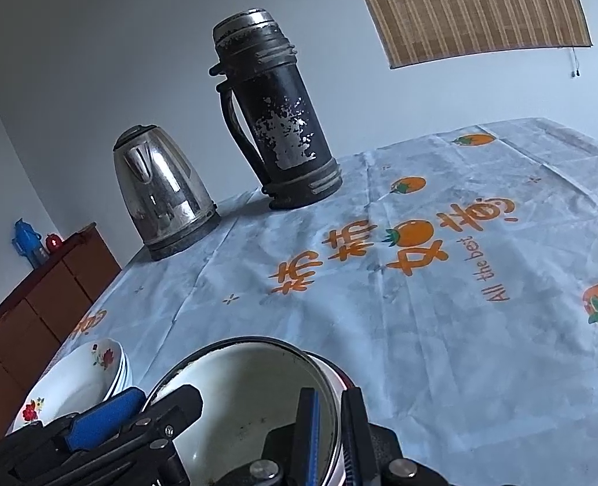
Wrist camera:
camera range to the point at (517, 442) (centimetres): 13.9
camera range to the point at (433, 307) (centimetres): 25.9
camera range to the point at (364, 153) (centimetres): 73.3
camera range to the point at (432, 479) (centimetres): 6.4
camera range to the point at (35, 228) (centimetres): 218.3
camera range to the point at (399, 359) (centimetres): 22.8
